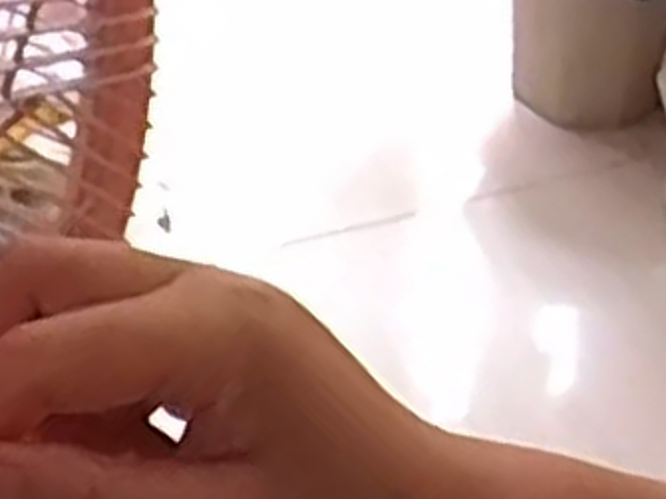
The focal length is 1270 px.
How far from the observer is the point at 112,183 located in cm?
41.3

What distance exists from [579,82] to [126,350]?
1.35 metres

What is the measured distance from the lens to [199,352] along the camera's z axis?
0.26 m

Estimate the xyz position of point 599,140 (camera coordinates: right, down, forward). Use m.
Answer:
(0.332, -0.137, 1.569)

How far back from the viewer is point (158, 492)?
0.26m

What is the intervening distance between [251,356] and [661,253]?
1.24 meters

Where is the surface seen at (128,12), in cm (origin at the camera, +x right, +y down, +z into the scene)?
(-6.2, -7.2, 41.0)

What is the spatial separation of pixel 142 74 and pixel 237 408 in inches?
6.78

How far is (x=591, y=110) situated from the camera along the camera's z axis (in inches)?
61.88

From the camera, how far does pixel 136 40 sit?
0.40m

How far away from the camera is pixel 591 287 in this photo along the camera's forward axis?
1.45 meters

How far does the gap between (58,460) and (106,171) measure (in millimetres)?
171

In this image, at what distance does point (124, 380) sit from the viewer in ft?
0.86

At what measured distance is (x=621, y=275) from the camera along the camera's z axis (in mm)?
1405

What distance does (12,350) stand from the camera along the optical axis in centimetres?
26.0

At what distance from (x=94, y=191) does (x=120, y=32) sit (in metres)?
0.05

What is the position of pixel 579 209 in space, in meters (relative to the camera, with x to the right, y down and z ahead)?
(0.283, -0.046, 1.443)
